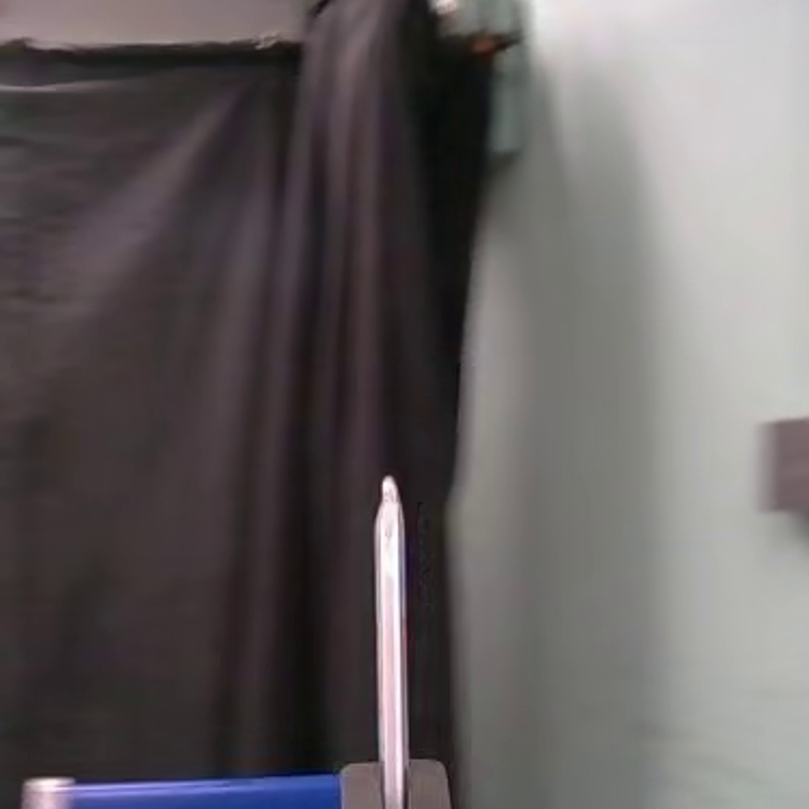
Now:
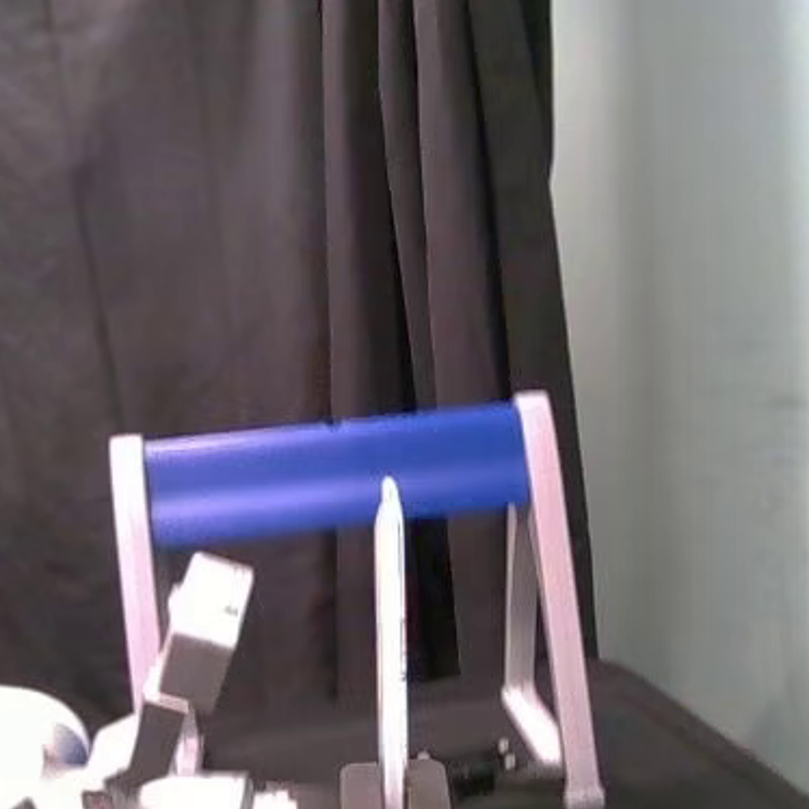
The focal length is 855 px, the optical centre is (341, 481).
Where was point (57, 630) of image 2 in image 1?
out of view
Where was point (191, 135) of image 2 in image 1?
[142, 407]
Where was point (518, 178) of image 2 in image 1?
[426, 513]
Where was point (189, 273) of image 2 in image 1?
[121, 528]
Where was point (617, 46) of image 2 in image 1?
[522, 383]
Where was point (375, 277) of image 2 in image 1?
[293, 565]
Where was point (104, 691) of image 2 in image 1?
out of view
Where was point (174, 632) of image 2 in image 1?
out of view
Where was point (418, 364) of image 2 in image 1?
[323, 652]
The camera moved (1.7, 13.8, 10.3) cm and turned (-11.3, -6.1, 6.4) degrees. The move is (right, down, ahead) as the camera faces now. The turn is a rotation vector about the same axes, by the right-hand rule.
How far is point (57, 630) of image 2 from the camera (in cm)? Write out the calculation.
Same point in image 1: out of view, so can't triangulate
Depth ≈ 132.8 cm
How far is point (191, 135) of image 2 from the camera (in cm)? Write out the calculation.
Same point in image 1: (142, 407)
Lens distortion: small
Corrected for the turn = (142, 407) rotated by (11.3, 6.1, -6.4) degrees = (214, 254)
Disparity in y = 254 - 135 = 119 px
Pixels from centre = 254 - 481 = -227 px
Depth = (focal length · move down - pixels from centre · move ahead) / disparity = (855 · 13.8 - (-227) · 10.3) / 119 = (11799 - (-2338.1)) / 119 = 14137.1 / 119 = 118.8 cm
